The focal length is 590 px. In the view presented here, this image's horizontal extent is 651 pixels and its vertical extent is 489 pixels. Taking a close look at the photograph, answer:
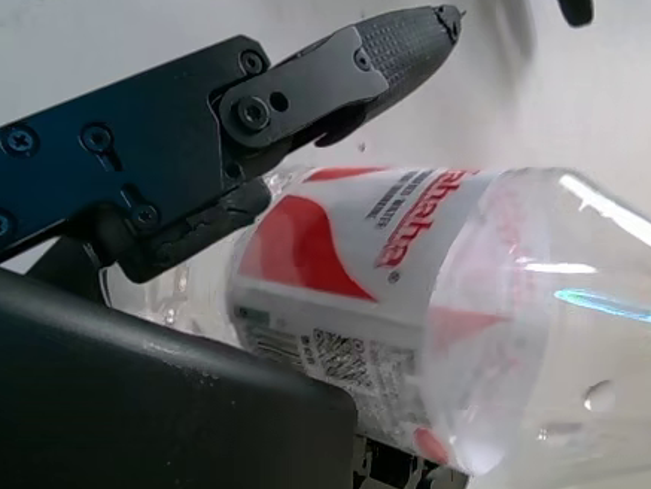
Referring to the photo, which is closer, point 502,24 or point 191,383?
point 191,383

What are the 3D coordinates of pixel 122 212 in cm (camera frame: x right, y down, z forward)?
(-2.7, -0.4, 7.7)

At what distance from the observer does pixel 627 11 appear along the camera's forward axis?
0.58 metres

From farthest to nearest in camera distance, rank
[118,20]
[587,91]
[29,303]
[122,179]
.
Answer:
1. [587,91]
2. [118,20]
3. [122,179]
4. [29,303]

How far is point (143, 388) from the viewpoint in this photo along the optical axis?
0.202 feet

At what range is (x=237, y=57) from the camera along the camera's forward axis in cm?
8.7

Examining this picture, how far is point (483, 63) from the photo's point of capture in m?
0.35

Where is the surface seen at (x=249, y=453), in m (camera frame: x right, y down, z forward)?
(-0.009, 0.026, 0.071)

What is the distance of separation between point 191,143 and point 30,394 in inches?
1.61

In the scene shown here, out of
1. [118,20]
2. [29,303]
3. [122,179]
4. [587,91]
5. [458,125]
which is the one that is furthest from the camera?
[587,91]

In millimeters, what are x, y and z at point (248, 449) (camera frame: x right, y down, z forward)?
(-9, 25, 71)

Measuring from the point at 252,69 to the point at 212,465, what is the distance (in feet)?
0.18

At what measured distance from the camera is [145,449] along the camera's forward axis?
6.1cm

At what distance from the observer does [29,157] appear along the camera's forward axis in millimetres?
71

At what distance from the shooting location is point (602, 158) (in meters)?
0.57

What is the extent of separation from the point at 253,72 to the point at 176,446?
54 mm

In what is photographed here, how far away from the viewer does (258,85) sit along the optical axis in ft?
0.29

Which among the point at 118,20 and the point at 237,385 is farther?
the point at 118,20

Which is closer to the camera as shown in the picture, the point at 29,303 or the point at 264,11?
the point at 29,303

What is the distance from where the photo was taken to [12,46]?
0.15 meters

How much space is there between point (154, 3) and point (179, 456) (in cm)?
15.5

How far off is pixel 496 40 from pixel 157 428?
357 millimetres
